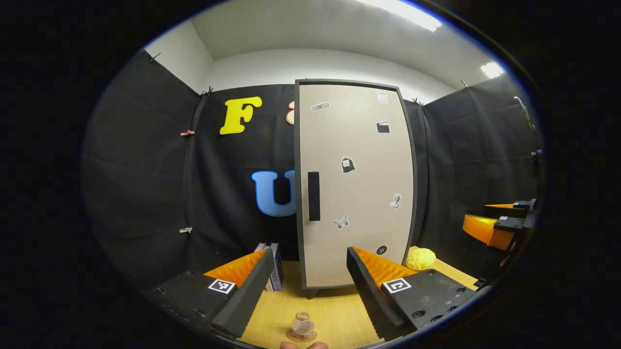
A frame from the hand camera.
Assess if the surface at (412, 209) is at a larger distance from the camera than the surface at (250, 125).
A) No
B) Yes
A
Assess if the surface at (436, 221) is at a larger distance from the camera than the surface at (342, 235).
A) Yes
B) No
A
camera to the cabinet door at (357, 184) distance pls
A) 0.208 m
B) 0.413 m
C) 0.581 m
D) 0.293 m
B
Determine whether the surface at (383, 96) is located at a distance greater than 0.2 m from the camera.
A) Yes
B) No
A
Depth to the surface at (323, 287), please.
A) 0.904 m
B) 0.427 m
B
